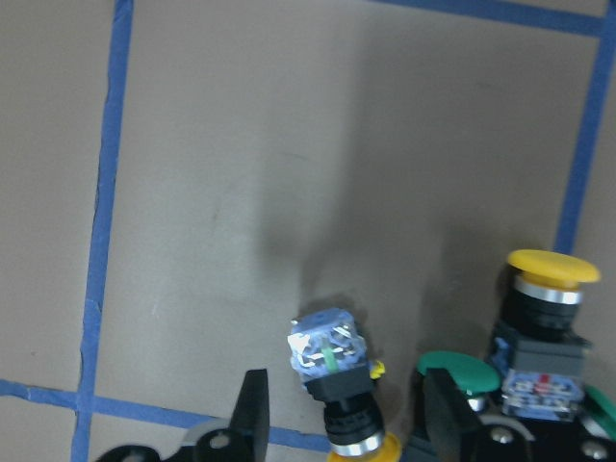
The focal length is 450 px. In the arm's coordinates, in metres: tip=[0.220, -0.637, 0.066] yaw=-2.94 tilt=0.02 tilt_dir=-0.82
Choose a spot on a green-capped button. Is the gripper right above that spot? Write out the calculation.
Green-capped button: at (475, 377)
Going straight down, the gripper lands at: (339, 343)
Gap right in the picture ≈ 0.064 m
Gap up in the picture ≈ -0.016 m
Picture right, in the arm's axes = (cos(yaw), sin(yaw)) = (cos(-2.94), sin(-2.94)) = (-0.980, -0.200)
Picture up, in the arm's axes = (-sin(yaw), cos(yaw)) = (0.200, -0.980)
Move = gap right * picture right + gap up * picture up = 0.064 * (-0.980, -0.200) + (-0.016) * (0.200, -0.980) = (-0.066, 0.003) m
Goal = tip + move = (0.220, -0.637) + (-0.066, 0.003) = (0.154, -0.634) m
Distance to move = sqrt((-0.066)^2 + 0.003^2) = 0.066 m
Lined up (within 0.02 m)? 0.066 >= 0.02, so no
